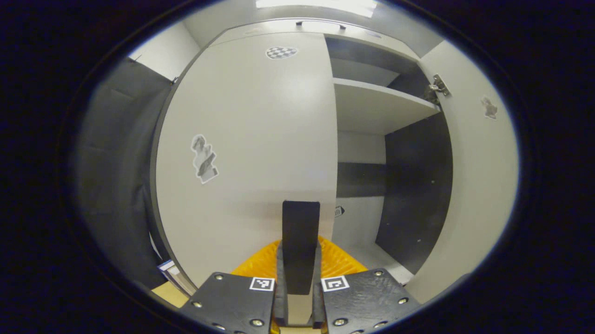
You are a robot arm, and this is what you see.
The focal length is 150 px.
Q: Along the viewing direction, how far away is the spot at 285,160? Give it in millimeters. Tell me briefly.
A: The estimated depth of the spot at 285,160 from the camera is 151 mm.
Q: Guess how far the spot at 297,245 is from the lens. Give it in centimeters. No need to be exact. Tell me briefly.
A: The estimated depth of the spot at 297,245 from the camera is 11 cm.
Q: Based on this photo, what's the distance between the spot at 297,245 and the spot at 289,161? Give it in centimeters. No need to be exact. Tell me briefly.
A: The real-world distance between the spot at 297,245 and the spot at 289,161 is approximately 9 cm.
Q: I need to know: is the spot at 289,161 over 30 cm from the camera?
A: No
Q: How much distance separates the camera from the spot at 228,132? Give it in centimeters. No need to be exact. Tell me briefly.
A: The camera is separated from the spot at 228,132 by 15 cm.
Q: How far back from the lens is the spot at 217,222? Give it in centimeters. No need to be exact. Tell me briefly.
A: The distance from the camera to the spot at 217,222 is 15 cm.
